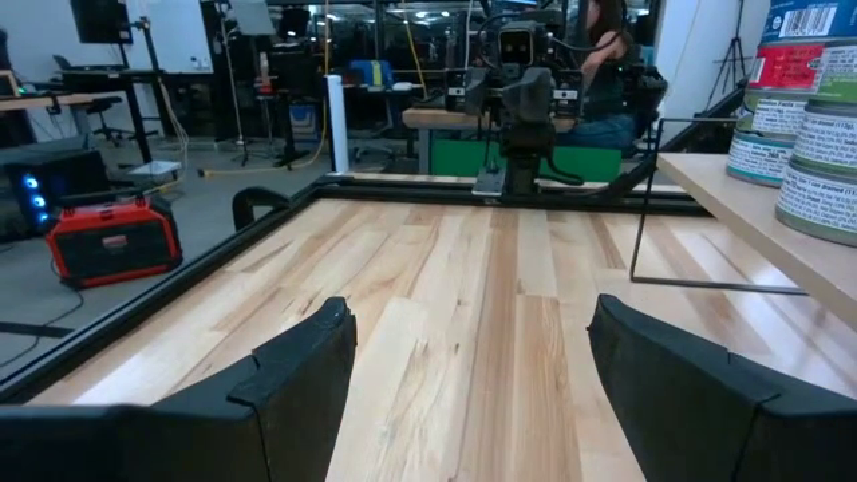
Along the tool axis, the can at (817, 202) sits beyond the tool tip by 127 mm.
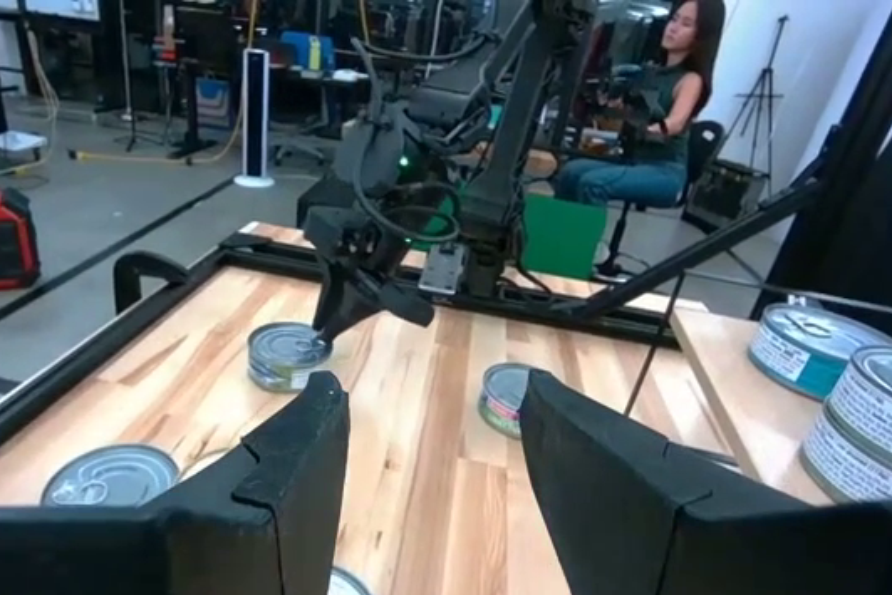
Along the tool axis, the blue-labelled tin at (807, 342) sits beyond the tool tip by 229 mm.
